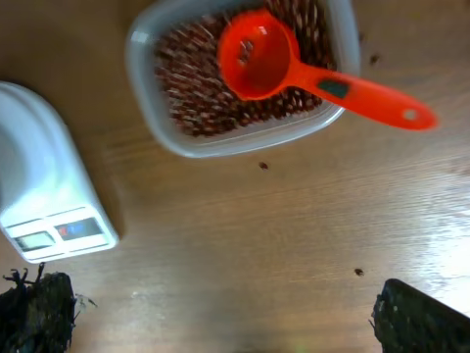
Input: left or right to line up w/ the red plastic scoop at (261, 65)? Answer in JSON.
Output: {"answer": "right"}
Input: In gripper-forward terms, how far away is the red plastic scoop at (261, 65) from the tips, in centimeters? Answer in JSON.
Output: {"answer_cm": 18.2}
